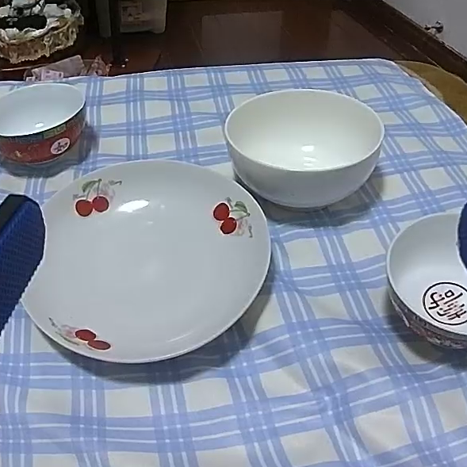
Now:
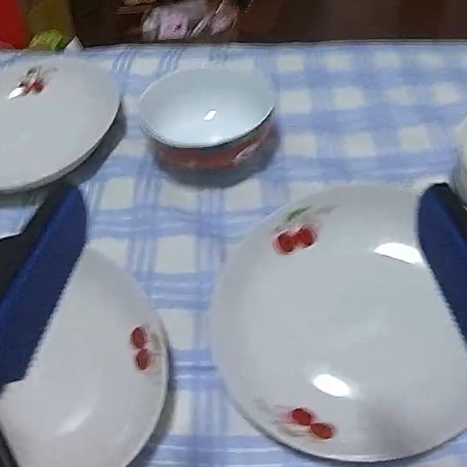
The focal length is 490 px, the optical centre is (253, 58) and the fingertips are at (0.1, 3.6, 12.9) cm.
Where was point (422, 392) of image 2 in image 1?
[187, 311]
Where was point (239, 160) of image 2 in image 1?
[56, 152]
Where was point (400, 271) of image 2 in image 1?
[176, 226]
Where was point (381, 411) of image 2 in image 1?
[152, 328]
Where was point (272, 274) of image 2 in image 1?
[72, 232]
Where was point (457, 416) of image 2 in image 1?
[215, 326]
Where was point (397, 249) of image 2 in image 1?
[176, 210]
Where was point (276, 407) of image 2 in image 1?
[63, 325]
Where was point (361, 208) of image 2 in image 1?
[145, 179]
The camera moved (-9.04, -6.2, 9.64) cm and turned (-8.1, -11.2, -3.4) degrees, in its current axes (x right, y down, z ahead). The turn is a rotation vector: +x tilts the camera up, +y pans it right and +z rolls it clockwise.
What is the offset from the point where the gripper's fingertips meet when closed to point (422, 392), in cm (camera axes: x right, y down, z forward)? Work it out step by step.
Match in image 1: (187, 311)
Lens distortion: too large to triangulate
Depth: about 22.7 cm
Right of the camera: about 10.0 cm
Down from the camera: about 19.7 cm
Offset = (right, down, depth) - fingertips = (10.0, 19.7, 22.7) - (0.1, 3.6, 12.9) = (9.9, 16.1, 9.8) cm
Between the fingers? no
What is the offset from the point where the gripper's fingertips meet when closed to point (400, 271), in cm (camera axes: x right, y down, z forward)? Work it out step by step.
Match in image 1: (176, 226)
Lens distortion: too large to triangulate
Depth: about 29.5 cm
Right of the camera: about 9.8 cm
Down from the camera: about 14.3 cm
Offset = (right, down, depth) - fingertips = (9.8, 14.3, 29.5) - (0.1, 3.6, 12.9) = (9.7, 10.7, 16.6) cm
Between the fingers? no
